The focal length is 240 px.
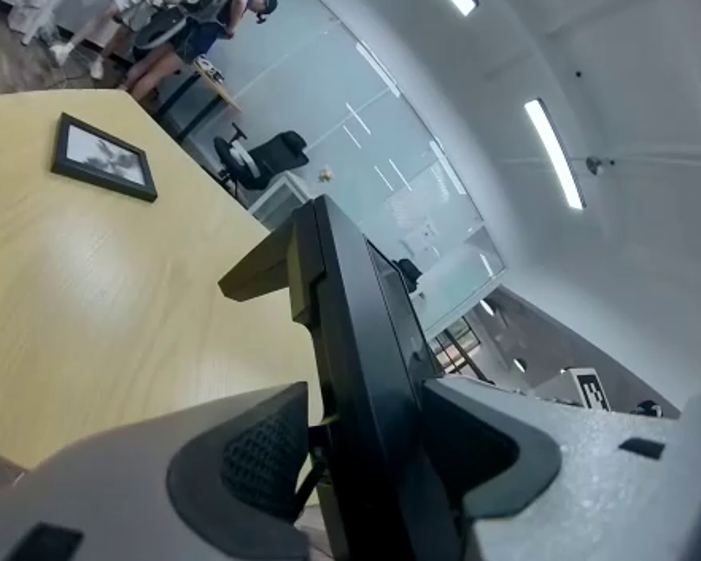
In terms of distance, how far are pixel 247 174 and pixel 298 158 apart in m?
0.594

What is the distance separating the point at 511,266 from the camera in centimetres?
336.5

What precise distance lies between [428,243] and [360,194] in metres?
1.149

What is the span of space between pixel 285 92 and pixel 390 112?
1.268m

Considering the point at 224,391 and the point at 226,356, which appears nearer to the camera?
the point at 224,391

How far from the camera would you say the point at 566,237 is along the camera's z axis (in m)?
2.657

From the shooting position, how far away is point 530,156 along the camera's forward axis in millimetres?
2366

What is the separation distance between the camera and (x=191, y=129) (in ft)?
6.804

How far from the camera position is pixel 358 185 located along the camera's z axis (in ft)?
9.104

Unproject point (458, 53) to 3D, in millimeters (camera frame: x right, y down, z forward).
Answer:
(1340, -2861, 2124)

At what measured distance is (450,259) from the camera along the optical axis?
10.774ft

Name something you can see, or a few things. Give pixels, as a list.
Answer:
- telephone (366, 340)

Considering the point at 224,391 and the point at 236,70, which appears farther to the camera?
the point at 236,70

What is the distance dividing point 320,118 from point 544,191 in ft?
10.141

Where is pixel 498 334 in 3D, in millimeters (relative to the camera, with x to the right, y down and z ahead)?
(4198, 1587, 6113)

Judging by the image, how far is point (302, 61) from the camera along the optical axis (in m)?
2.177

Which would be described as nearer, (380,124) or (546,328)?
(380,124)

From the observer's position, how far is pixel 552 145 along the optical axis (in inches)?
63.42
